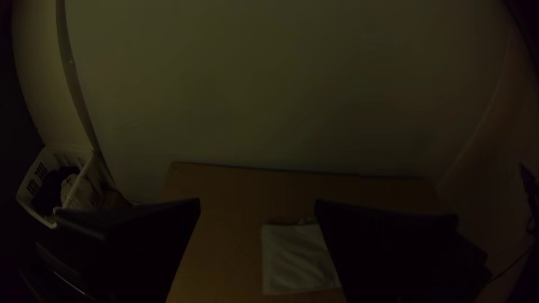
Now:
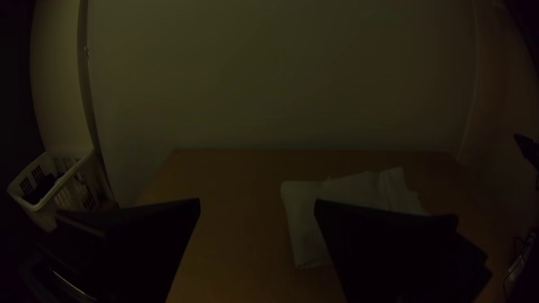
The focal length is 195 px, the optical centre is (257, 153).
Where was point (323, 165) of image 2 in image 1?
[303, 199]
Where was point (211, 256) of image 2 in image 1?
[209, 280]
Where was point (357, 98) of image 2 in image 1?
[351, 136]
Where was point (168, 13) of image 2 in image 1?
[157, 35]
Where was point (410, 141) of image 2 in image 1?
[395, 171]
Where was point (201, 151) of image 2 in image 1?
[198, 170]
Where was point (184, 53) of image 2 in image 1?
[179, 83]
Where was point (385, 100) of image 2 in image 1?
[379, 139]
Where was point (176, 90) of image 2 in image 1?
[172, 116]
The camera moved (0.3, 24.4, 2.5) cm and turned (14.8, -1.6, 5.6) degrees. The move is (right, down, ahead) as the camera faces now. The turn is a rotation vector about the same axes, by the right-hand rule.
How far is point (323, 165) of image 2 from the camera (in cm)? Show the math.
In image 1: (303, 199)
Lens distortion: small
Corrected for the turn = (303, 199) rotated by (-14.8, 1.6, -5.6) degrees = (321, 252)
Shift in y = 252 − 165 = 87 px
Pixels from centre = 252 − 153 = 99 px
Depth = (focal length × move down − pixels from centre × move ahead) ÷ shift = (195 × 24.4 − 99 × 2.5) ÷ 87 = (4758 − 247.5) ÷ 87 = 4510.5 ÷ 87 = 51.8 cm
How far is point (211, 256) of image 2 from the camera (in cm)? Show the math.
In image 1: (209, 280)
Lens distortion: too large to triangulate
Depth ≈ 27.3 cm
